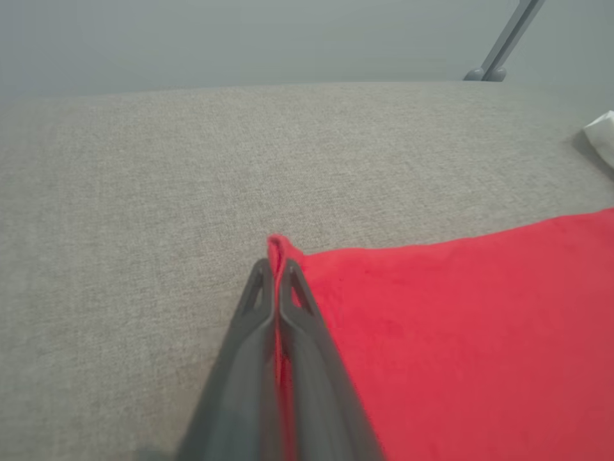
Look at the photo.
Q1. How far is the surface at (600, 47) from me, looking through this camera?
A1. Approx. 70.2 centimetres

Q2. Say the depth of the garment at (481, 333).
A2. Approx. 13.3 centimetres

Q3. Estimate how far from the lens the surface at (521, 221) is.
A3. Approx. 19.5 centimetres

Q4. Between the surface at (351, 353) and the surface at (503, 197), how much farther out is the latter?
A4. Approx. 8.8 centimetres

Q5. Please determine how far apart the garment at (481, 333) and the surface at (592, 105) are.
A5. Approx. 38.0 centimetres

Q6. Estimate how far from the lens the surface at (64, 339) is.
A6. Approx. 10.9 centimetres

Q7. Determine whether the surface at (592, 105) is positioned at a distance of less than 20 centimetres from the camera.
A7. No

